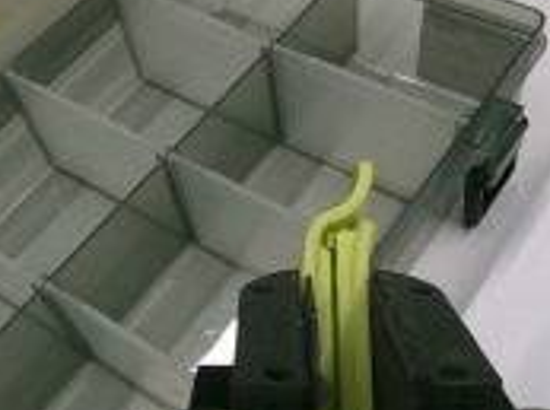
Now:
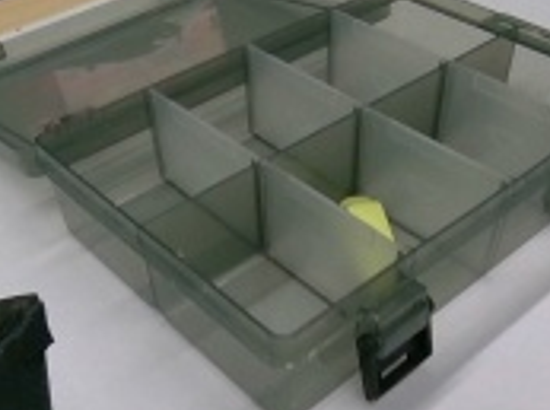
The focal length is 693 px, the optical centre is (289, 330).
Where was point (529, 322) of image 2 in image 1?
hidden
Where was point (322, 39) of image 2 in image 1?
[112, 18]
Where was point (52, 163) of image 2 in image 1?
out of view
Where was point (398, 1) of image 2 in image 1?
out of view
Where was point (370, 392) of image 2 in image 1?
out of view
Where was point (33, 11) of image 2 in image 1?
out of view
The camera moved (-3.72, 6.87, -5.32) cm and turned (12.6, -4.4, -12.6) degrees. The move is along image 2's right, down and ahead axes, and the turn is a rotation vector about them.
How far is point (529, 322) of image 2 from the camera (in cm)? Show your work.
Match in image 1: hidden, so can't triangulate
Depth ≈ 23.1 cm
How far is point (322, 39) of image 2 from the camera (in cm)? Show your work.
Match in image 1: (112, 18)
Lens distortion: small
With the camera's turn undone = (112, 18) rotated by (-12.6, 4.4, 12.6) degrees = (228, 167)
Disparity in y = 167 - 39 = 128 px
Pixels from centre = 167 - 330 = -163 px
Depth = (focal length * move down - pixels from centre * move ahead) / disparity = (693 * 6.87 - (-163) * (-5.32)) / 128 = (4760.91 - 867.16) / 128 = 3893.75 / 128 = 30.4 cm
